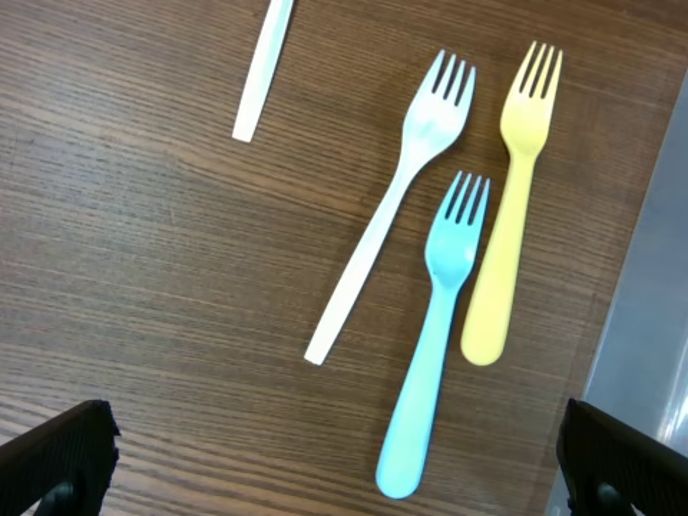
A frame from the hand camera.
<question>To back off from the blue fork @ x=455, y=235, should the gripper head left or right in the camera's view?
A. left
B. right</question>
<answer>A</answer>
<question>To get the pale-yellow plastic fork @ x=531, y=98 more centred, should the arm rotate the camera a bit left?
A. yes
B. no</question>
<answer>B</answer>
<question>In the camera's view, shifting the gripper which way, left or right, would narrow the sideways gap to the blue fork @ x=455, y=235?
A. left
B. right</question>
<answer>B</answer>
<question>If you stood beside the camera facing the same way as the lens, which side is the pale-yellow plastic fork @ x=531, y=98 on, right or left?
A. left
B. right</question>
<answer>B</answer>
